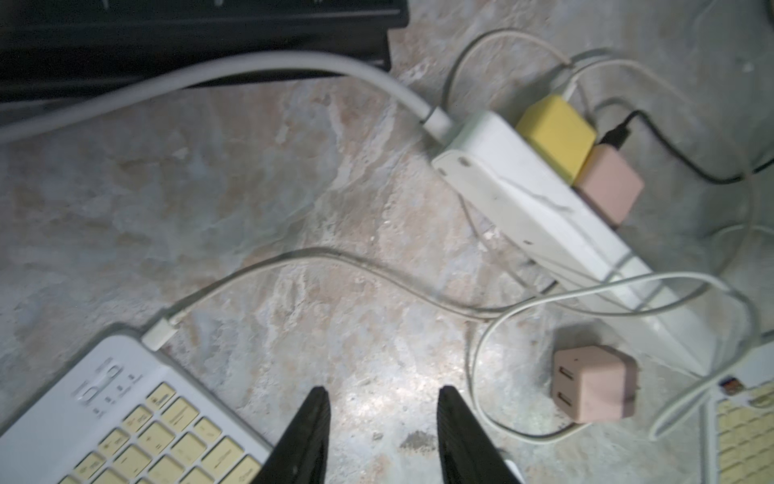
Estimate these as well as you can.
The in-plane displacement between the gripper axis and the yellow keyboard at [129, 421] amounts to 0.145m to the left and 0.066m down.
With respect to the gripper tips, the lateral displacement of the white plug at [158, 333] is 0.127m to the left.
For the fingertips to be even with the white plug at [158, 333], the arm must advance 0.054m.
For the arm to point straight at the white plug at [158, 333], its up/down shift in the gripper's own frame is 0.023m down.
